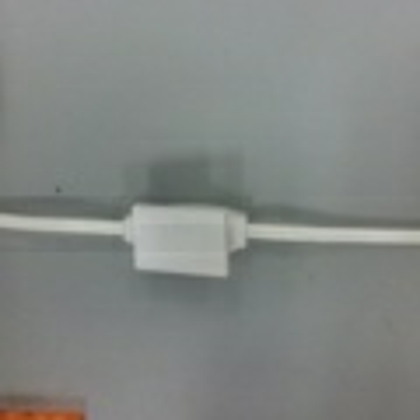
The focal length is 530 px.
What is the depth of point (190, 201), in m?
0.26
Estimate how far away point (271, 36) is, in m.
0.24
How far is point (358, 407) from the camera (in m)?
0.28
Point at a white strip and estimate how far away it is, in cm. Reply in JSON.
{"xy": [299, 232], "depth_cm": 25.0}
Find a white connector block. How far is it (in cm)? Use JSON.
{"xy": [173, 239], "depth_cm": 23.7}
